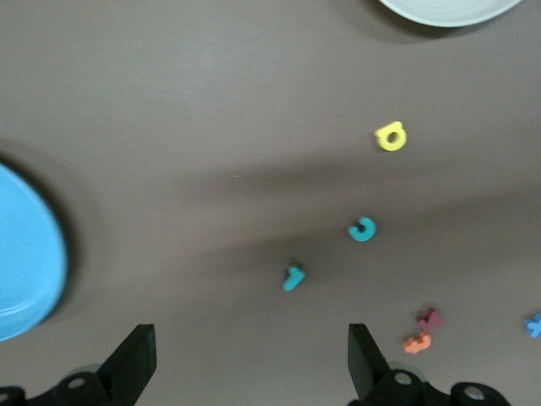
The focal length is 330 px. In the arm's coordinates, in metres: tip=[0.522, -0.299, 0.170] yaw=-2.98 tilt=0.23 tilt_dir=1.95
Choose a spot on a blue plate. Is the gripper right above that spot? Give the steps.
Blue plate: at (32, 245)
Where the gripper would land: (254, 216)
Gap right in the picture ~ -0.216 m
Gap up in the picture ~ -0.020 m
Picture right, in the arm's axes = (cos(yaw), sin(yaw)) = (cos(-2.98), sin(-2.98)) = (-0.987, -0.161)
Picture up, in the arm's axes = (-sin(yaw), cos(yaw)) = (0.161, -0.987)
Move = gap right * picture right + gap up * picture up = -0.216 * (-0.987, -0.161) + (-0.020) * (0.161, -0.987) = (0.210, 0.055) m
Goal = tip + move = (0.522, -0.299) + (0.210, 0.055) = (0.732, -0.244) m
Length of the move = sqrt(0.210**2 + 0.055**2) = 0.217 m
Lined up (within 0.02 m)? 0.217 >= 0.02, so no
